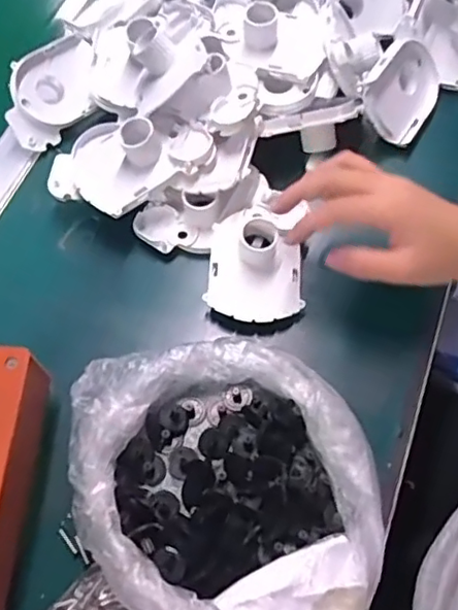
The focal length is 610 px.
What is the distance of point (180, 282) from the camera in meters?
0.467

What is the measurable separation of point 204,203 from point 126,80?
0.145m

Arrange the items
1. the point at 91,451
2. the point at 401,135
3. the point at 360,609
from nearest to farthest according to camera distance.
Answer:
the point at 360,609 → the point at 91,451 → the point at 401,135

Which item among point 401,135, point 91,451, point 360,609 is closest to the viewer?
point 360,609

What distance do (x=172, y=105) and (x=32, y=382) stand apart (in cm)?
22.9

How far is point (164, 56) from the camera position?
44.9cm

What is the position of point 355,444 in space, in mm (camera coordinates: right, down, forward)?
(78, 86, 385)

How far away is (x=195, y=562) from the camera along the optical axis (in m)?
0.363

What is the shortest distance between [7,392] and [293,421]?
177 millimetres

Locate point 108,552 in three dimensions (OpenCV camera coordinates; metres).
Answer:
(-0.067, 0.136, 0.343)

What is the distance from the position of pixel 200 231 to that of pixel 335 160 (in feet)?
0.387

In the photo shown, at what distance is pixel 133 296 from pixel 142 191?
7.9 centimetres

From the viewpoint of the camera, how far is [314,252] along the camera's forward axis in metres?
0.456

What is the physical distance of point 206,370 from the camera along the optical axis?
0.406m

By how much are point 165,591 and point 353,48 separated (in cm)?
40.7

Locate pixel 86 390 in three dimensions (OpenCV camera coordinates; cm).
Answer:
(-9.1, 5.3, 39.0)

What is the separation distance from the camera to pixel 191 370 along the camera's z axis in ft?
1.324

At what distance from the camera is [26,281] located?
46.0cm

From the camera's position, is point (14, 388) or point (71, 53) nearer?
point (14, 388)

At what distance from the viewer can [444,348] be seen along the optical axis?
677mm

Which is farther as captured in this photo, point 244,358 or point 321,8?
point 321,8

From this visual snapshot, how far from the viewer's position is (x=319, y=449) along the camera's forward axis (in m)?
0.382
